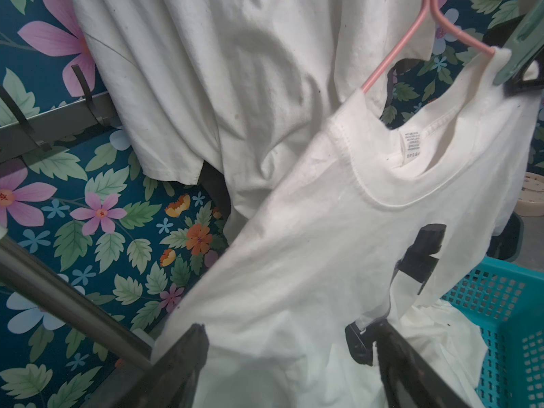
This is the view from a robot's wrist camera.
What's the along-axis gap between the gripper tips and the turquoise basket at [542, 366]? -> 4.5 inches
What's the along-axis gap between the gripper tips and the white t-shirt at [227, 78]? -> 10.6 inches
Which side would I find the turquoise basket on relative to my fingers, left or right? -> right
tell me up or down in the wrist image to point at the turquoise basket -> down
